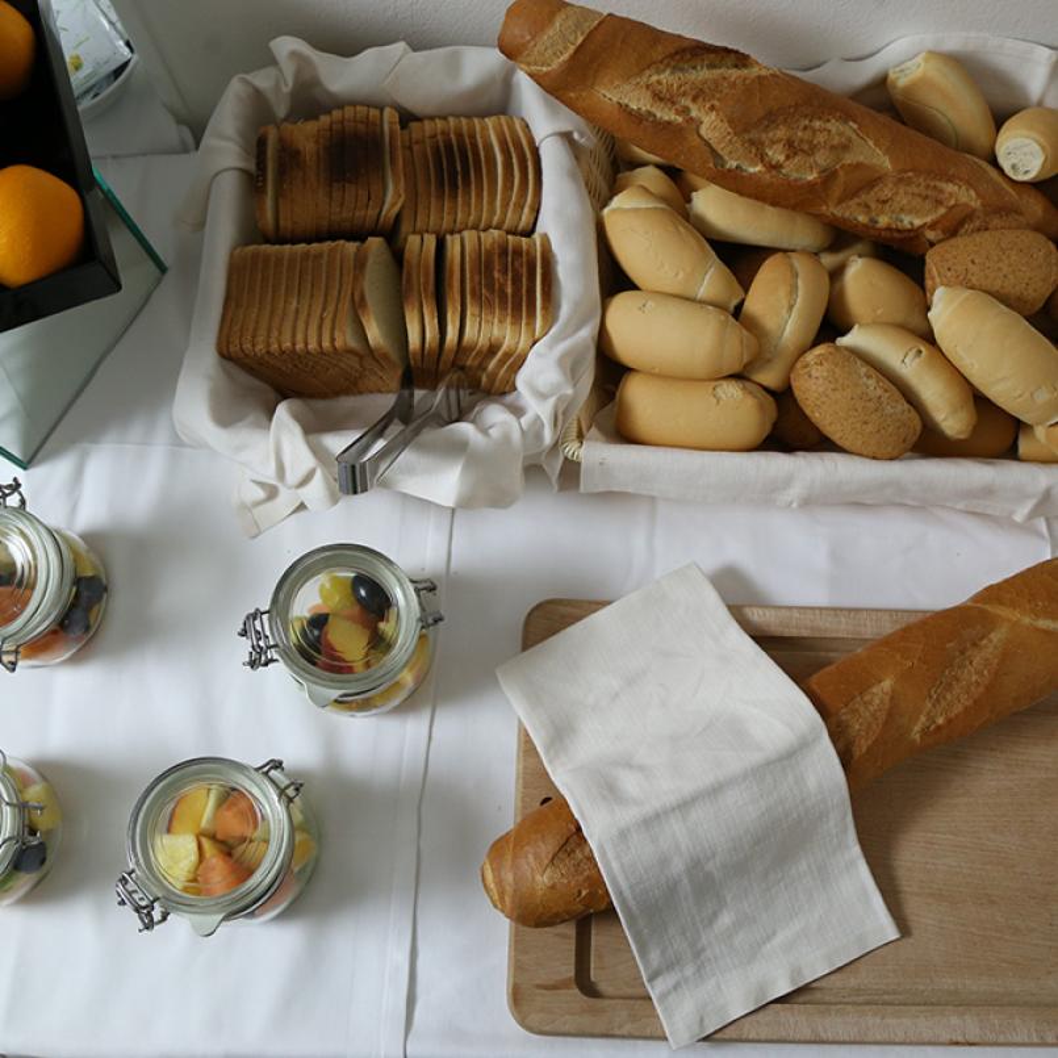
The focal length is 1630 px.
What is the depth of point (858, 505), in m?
1.209
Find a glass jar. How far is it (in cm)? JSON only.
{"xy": [218, 844], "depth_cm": 103.6}
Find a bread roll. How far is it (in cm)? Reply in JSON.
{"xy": [693, 413], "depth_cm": 115.0}
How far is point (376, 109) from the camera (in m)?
1.211
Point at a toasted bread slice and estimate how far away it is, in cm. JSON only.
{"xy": [267, 183], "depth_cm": 118.1}
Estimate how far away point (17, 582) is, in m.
1.105
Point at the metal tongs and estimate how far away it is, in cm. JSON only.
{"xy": [413, 425], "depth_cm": 112.7}
